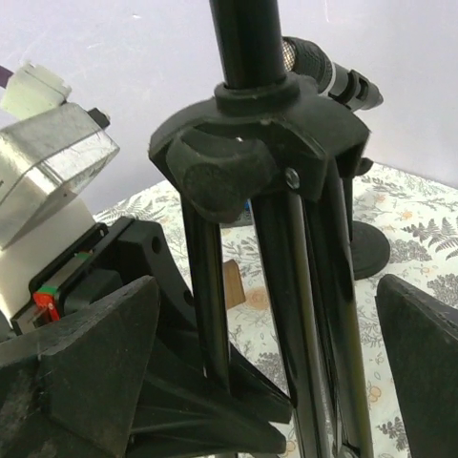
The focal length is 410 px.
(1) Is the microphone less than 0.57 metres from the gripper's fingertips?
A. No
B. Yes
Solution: B
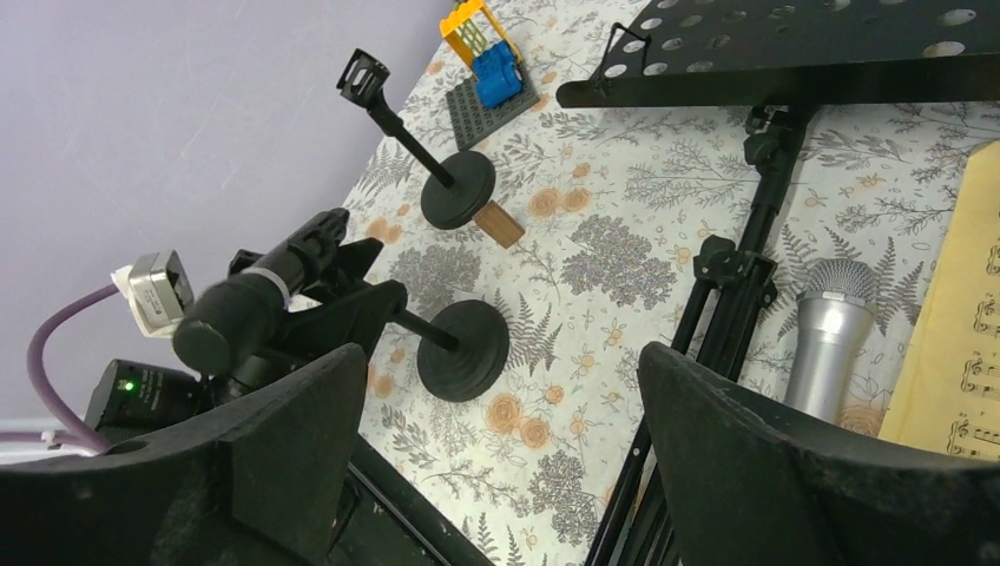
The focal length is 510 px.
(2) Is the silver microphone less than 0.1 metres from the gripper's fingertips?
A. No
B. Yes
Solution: A
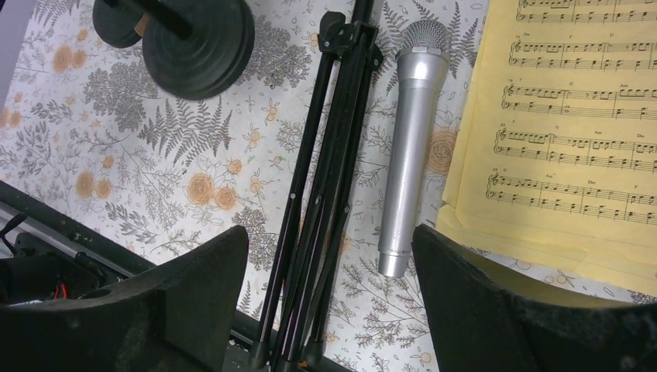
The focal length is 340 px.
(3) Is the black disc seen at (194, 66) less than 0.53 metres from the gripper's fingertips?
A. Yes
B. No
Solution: A
